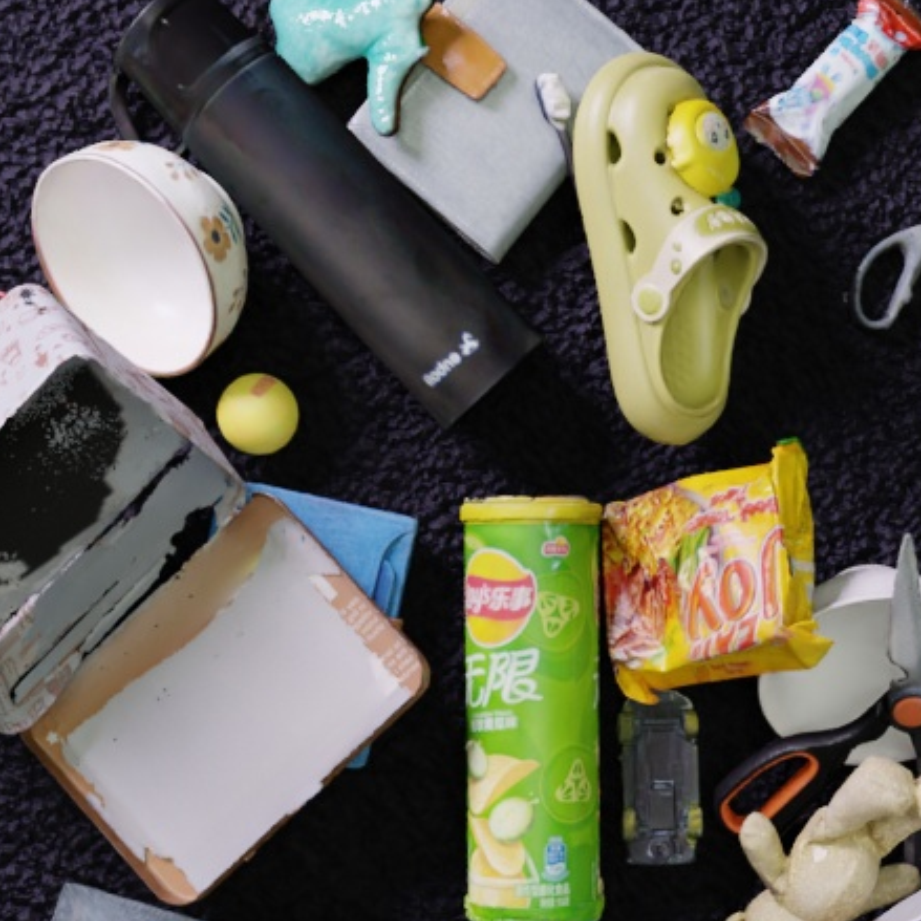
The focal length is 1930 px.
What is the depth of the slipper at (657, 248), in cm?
94.6
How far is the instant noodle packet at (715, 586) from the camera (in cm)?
94.5
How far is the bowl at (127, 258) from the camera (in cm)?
93.4
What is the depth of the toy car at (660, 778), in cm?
99.8
